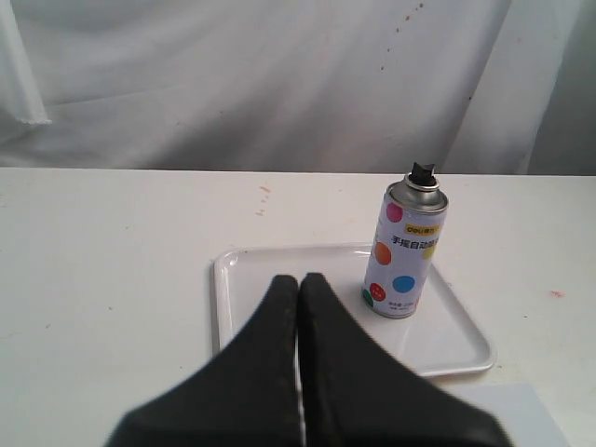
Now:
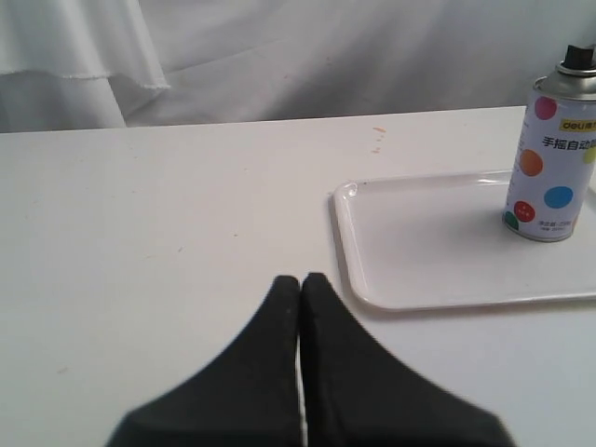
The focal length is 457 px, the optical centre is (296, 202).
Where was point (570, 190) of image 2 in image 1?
[412, 279]
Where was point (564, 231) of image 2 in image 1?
[408, 310]
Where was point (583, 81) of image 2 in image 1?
[424, 194]
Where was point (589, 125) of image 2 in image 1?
[426, 230]
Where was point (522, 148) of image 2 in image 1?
[377, 240]
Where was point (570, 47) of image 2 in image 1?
[415, 164]
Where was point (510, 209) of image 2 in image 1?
[367, 288]
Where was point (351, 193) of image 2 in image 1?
[232, 262]
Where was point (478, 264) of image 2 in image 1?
hidden
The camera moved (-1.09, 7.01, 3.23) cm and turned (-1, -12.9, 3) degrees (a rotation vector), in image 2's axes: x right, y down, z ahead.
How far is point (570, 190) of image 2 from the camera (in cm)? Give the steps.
In image 1: (412, 279)
Lens distortion: small
Corrected for the turn = (412, 279) rotated by (1, 12.9, -3) degrees = (534, 268)
Shift in y = 268 - 190 = 78 px
Pixels from centre = 268 - 202 = 66 px
Depth = (focal length * move down - pixels from centre * move ahead) / shift = (457 * 7.01 - 66 * 3.23) / 78 = (3203.57 - 213.18) / 78 = 2990.39 / 78 = 38.3 cm
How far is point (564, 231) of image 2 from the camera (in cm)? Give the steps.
In image 1: (408, 310)
Lens distortion: small
Corrected for the turn = (408, 310) rotated by (1, 12.9, -3) degrees = (531, 301)
Shift in y = 301 - 231 = 70 px
Pixels from centre = 301 - 202 = 99 px
Depth = (focal length * move down - pixels from centre * move ahead) / shift = (457 * 7.01 - 99 * 3.23) / 70 = (3203.57 - 319.77) / 70 = 2883.8 / 70 = 41.2 cm
